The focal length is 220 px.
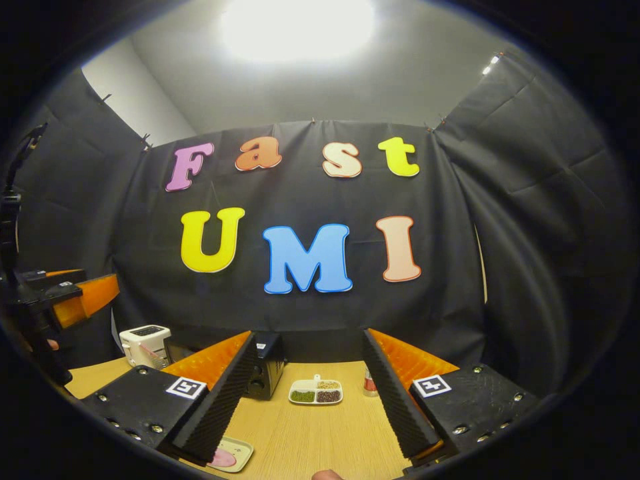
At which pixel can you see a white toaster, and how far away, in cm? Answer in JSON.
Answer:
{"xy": [145, 345], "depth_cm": 43.6}

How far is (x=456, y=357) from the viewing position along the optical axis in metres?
0.654

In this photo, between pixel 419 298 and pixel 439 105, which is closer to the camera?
pixel 419 298

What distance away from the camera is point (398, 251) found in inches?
32.07

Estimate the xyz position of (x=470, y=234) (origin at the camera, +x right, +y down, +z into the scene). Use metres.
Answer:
(0.670, -0.033, 0.780)

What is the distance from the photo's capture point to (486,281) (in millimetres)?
692

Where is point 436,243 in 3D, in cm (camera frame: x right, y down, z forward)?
(50.0, 1.5, 82.1)

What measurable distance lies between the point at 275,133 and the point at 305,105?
1.752 m

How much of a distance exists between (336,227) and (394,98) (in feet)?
8.149

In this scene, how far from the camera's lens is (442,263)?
31.20 inches

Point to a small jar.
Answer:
(370, 383)

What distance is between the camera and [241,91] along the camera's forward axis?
1.867 m

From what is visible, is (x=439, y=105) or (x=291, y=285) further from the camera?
(x=439, y=105)

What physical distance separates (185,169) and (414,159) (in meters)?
1.225

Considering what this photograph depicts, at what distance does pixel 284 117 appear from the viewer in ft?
7.737

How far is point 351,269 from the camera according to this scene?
0.796 metres

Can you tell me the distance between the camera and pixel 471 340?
66.7cm

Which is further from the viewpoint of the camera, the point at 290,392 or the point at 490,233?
the point at 490,233

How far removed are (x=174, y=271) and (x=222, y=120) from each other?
253.3 centimetres
